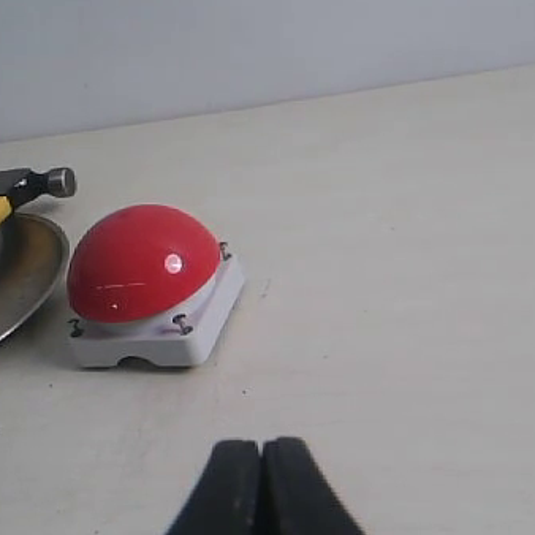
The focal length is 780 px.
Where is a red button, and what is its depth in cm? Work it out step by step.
Pixel: (147, 255)
Opposite edges: (67, 282), (215, 240)
Size in the image = sqrt((215 - 67)^2 + (282 - 240)^2) = 154 px
Real size: about 8.9 cm
Distance = focal length * real size / size in the image = 780 * 8.9 / 154 = 45.1 cm
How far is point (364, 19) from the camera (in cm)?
65.7
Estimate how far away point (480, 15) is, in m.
0.636
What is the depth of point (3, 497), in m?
0.399
